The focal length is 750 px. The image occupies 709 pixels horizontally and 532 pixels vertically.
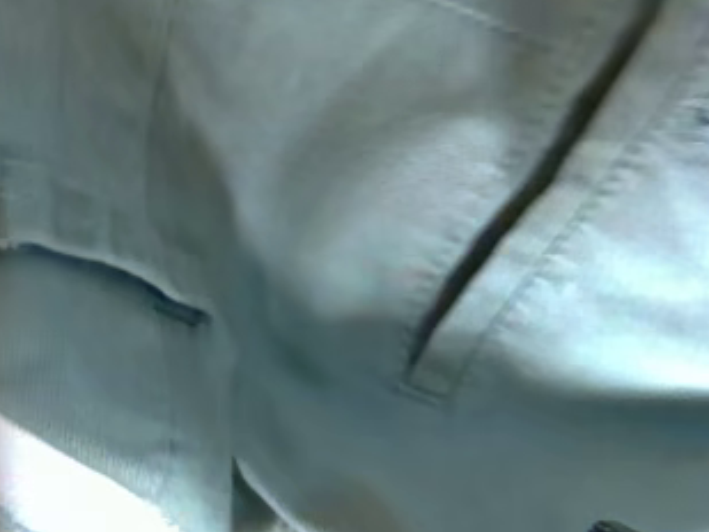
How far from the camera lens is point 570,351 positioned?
0.647 ft

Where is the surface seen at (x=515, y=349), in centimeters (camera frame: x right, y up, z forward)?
(3.8, -2.1, 19.3)

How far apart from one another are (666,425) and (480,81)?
0.351ft

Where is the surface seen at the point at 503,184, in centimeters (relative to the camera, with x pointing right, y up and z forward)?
(3.3, 1.8, 17.8)

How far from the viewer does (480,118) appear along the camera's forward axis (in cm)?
17.2

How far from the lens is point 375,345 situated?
0.18 m

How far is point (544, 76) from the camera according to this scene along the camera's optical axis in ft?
0.57

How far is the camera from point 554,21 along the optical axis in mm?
169

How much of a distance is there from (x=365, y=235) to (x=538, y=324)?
0.05 m

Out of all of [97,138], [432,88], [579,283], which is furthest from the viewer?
[579,283]

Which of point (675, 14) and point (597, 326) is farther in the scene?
point (597, 326)

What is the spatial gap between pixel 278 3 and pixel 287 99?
1.9 cm

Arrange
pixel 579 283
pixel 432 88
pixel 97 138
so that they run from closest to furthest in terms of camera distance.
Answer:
pixel 97 138, pixel 432 88, pixel 579 283

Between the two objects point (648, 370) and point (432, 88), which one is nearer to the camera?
point (432, 88)

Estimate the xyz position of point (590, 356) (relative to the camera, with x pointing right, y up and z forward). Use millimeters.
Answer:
(58, -23, 199)

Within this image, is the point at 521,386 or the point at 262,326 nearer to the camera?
the point at 262,326

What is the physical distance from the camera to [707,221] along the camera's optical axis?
0.633 feet

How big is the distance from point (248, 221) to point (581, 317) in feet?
0.28

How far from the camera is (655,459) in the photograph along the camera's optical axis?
211 millimetres

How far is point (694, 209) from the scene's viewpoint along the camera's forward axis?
7.50 inches

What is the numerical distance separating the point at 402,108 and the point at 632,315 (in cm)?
7.9

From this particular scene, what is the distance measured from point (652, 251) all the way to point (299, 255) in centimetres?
8.5

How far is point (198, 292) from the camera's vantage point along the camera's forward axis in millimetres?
159
